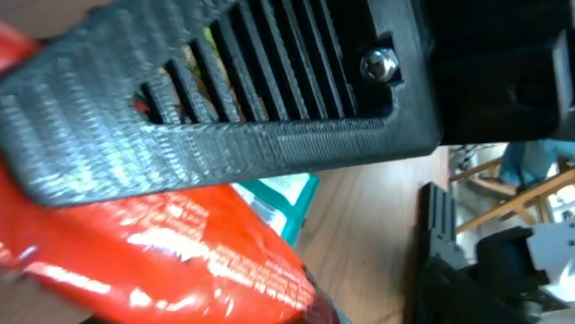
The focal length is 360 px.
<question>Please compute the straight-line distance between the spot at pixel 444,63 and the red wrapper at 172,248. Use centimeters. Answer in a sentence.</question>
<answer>The vector from the spot at pixel 444,63 to the red wrapper at 172,248 has a length of 7 cm.</answer>
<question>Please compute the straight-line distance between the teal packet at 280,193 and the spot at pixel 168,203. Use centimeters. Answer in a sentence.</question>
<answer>The vector from the teal packet at 280,193 to the spot at pixel 168,203 has a length of 37 cm.</answer>
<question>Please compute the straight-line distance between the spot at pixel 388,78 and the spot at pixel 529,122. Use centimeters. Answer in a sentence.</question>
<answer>The vector from the spot at pixel 388,78 to the spot at pixel 529,122 has a length of 3 cm.</answer>
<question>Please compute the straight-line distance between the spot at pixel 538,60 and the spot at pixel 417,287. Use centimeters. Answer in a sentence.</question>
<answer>The vector from the spot at pixel 538,60 to the spot at pixel 417,287 has a length of 47 cm.</answer>
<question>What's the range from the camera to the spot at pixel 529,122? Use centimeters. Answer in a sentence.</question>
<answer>In this image, the depth of the spot at pixel 529,122 is roughly 7 cm.</answer>
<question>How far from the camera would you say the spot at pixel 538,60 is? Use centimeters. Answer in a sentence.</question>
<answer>The scene depth at the spot at pixel 538,60 is 7 cm.</answer>
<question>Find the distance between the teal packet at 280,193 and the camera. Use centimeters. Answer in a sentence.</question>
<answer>In camera coordinates, the teal packet at 280,193 has a depth of 43 cm.</answer>
